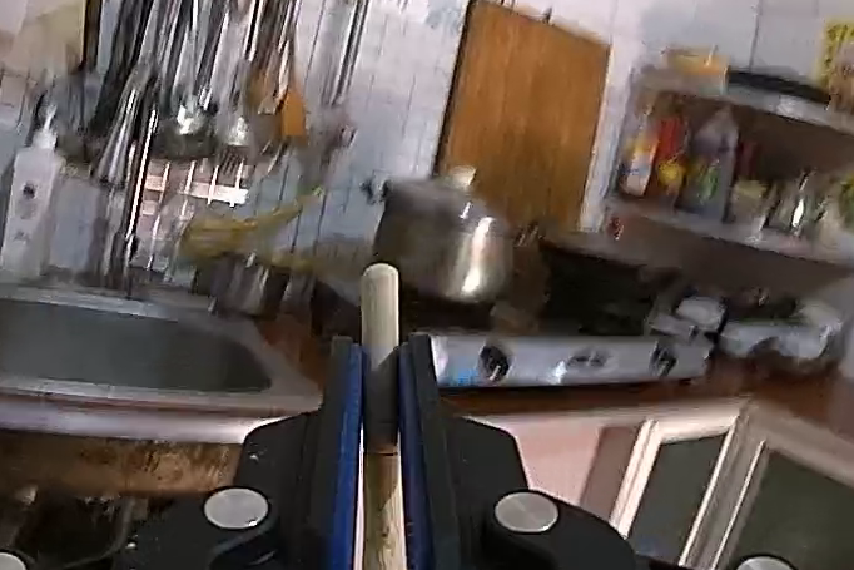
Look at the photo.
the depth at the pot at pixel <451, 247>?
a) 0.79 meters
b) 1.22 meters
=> b
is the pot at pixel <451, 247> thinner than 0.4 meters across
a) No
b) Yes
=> b
